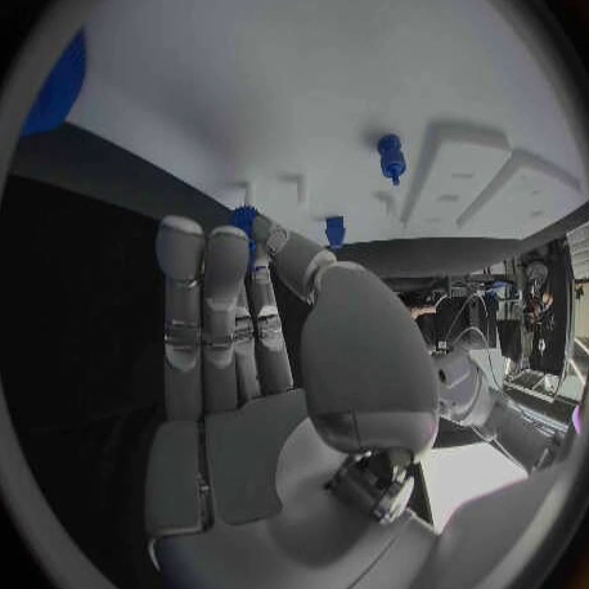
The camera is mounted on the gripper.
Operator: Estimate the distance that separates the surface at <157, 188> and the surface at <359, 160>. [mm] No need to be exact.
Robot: 164
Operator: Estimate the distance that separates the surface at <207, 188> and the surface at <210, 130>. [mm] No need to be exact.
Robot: 52
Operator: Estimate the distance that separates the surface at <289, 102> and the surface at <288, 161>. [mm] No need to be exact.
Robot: 37
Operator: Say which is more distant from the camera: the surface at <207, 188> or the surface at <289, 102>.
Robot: surface at <207, 188>
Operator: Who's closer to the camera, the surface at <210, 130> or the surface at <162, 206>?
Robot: surface at <210, 130>
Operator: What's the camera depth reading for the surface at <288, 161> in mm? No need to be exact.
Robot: 96
